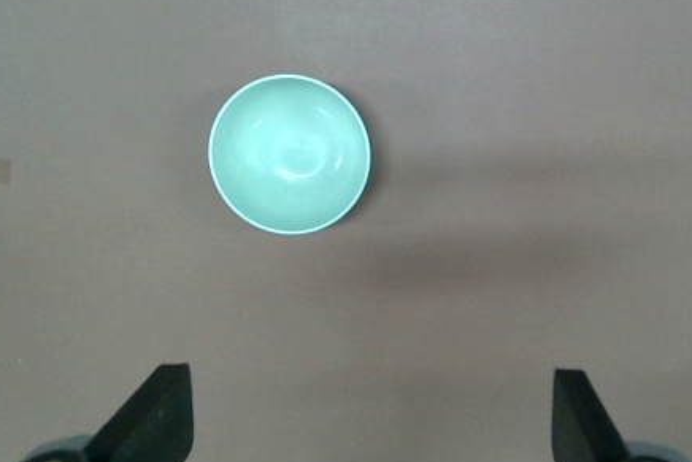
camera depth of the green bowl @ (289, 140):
0.558 metres
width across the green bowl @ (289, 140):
0.137 metres
